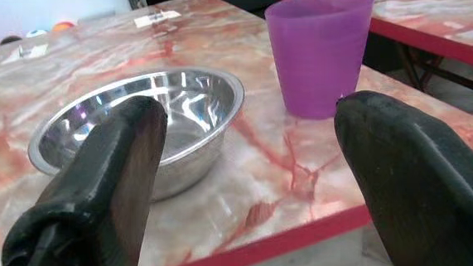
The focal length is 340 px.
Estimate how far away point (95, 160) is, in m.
0.062
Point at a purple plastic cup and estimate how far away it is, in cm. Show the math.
Location: (320, 53)
Endpoints: (273, 55), (363, 55)
Size in the image = 363 - 273 = 90 px
Actual size ~ 6.8 cm
Distance from the camera = focal length * actual size / size in the image = 340 * 6.8 / 90 = 25.7 cm
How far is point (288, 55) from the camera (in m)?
0.260
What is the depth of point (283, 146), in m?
0.264
